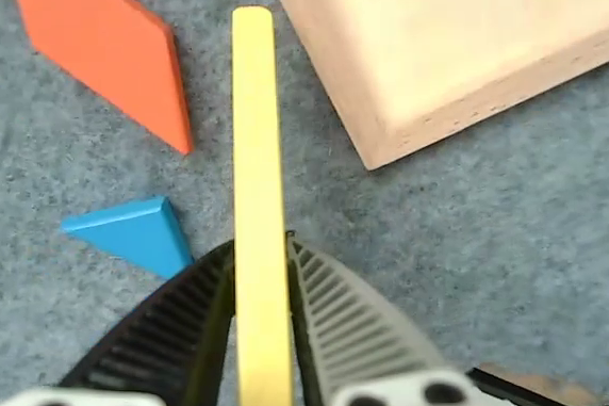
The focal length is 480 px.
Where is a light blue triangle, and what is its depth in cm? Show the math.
Pixel: (133, 232)
Endpoints: (120, 258), (146, 199)
Size in the image = sqrt((146 - 120)**2 + (258 - 199)**2) = 64 px
True size ~ 2.1 cm
Depth = focal length * true size / size in the image = 480 * 2.1 / 64 = 15.8 cm
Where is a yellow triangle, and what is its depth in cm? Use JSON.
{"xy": [253, 139], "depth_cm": 10.3}
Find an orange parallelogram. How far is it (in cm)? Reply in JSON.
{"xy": [97, 32], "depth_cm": 12.0}
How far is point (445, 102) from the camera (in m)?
0.135
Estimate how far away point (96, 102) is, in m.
0.139
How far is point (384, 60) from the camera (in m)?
0.132
